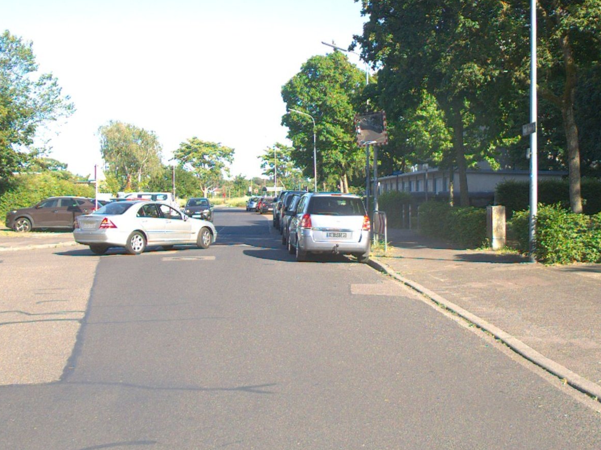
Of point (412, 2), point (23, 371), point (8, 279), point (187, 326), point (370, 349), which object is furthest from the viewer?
point (412, 2)

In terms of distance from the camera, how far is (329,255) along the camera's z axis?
63.3 ft

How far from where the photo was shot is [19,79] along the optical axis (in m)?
45.0

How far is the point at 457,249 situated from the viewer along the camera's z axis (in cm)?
1921

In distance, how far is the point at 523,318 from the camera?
375 inches

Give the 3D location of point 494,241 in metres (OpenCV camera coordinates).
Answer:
(4.79, 0.39, 20.37)

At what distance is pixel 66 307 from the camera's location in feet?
35.1

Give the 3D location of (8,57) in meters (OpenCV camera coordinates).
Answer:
(-15.71, -8.65, 44.80)

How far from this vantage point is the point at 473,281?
13.4 meters

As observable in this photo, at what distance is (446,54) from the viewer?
22.1m

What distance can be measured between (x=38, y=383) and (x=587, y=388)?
4238 millimetres

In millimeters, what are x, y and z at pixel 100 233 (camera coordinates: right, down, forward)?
(-5270, 198, 22036)

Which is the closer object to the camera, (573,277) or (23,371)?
(23,371)

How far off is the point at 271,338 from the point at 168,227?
15.8m

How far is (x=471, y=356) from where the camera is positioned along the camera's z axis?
7395mm

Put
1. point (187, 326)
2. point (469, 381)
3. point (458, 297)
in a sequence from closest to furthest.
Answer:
point (469, 381)
point (187, 326)
point (458, 297)

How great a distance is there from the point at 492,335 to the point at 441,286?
4301 mm

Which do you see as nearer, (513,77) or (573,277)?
(573,277)

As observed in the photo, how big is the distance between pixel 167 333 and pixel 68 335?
1.00 meters

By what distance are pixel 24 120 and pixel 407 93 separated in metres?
26.3

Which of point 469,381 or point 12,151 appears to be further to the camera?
point 12,151

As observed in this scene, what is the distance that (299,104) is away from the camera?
249ft

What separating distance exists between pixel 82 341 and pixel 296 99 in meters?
69.1
